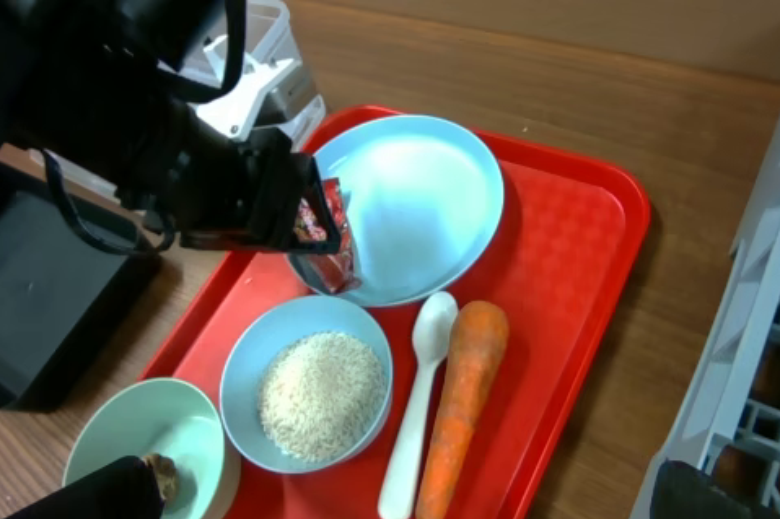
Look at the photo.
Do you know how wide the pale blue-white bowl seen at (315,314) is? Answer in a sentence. Measured across, the pale blue-white bowl seen at (315,314) comes to 11.5 centimetres.
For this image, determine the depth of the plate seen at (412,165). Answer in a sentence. The distance between the lens and the plate seen at (412,165) is 45.6 centimetres.
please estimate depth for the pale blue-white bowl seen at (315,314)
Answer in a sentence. The range from the camera to the pale blue-white bowl seen at (315,314) is 38.0 centimetres.
